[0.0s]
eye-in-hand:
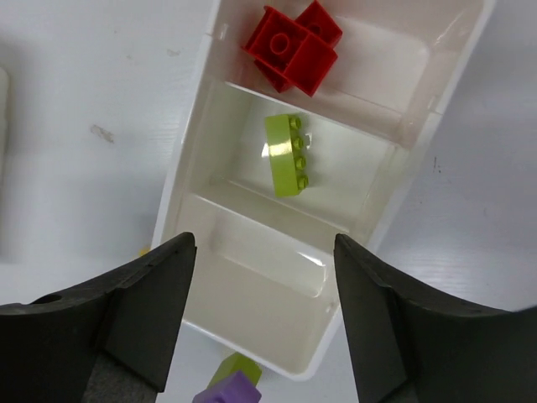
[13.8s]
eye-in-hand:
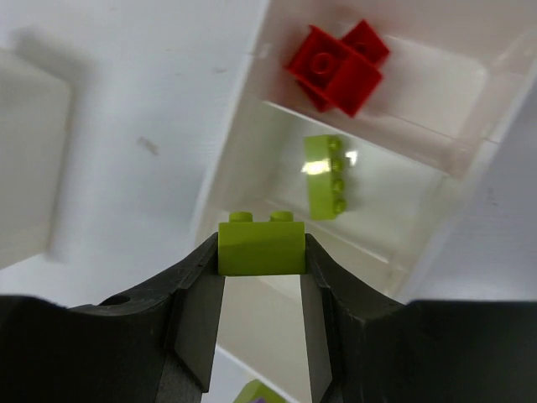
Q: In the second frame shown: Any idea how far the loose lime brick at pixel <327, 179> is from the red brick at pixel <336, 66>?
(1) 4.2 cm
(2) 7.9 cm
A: 2
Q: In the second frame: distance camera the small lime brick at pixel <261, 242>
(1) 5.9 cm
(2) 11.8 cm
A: 2
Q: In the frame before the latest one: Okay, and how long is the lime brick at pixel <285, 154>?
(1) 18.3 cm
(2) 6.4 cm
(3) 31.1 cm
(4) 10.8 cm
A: 2
